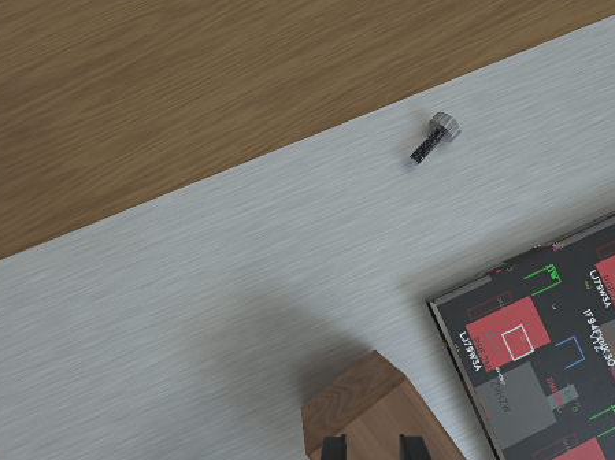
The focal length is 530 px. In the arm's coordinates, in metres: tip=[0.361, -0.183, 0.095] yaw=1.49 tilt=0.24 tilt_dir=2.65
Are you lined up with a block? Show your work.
Block: at (373, 415)
Going straight down, the gripper lands at: (331, 365)
Error right in the image ≈ 0.012 m
Error up in the image ≈ -0.007 m
Image right, in the arm's axes = (cos(yaw), sin(yaw)) = (cos(1.49), sin(1.49)) = (0.081, 0.997)
Image up, in the arm's axes = (-sin(yaw), cos(yaw)) = (-0.997, 0.081)
Move = error right × image right + error up × image up = 0.012 × (0.081, 0.997) + (-0.007) × (-0.997, 0.081) = (0.008, 0.011) m
Target = tip + move = (0.361, -0.183) + (0.008, 0.011) = (0.369, -0.172) m
Length of the move = √(0.008² + 0.011²) = 0.014 m
Lined up (within 0.02 m)? 0.014 < 0.02, so yes
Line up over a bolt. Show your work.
Bolt: at (440, 132)
Going straight down, the gripper lands at: (331, 365)
Error right in the image ≈ 0.068 m
Error up in the image ≈ 0.140 m
Image right, in the arm's axes = (cos(yaw), sin(yaw)) = (cos(1.49), sin(1.49)) = (0.081, 0.997)
Image up, in the arm's axes = (-sin(yaw), cos(yaw)) = (-0.997, 0.081)
Move = error right × image right + error up × image up = 0.068 × (0.081, 0.997) + 0.140 × (-0.997, 0.081) = (-0.134, 0.079) m
Target = tip + move = (0.361, -0.183) + (-0.134, 0.079) = (0.227, -0.104) m
Length of the move = √((-0.134)² + 0.079²) = 0.156 m
Lined up already (within 0.02 m)? 0.156 ≥ 0.02, so no
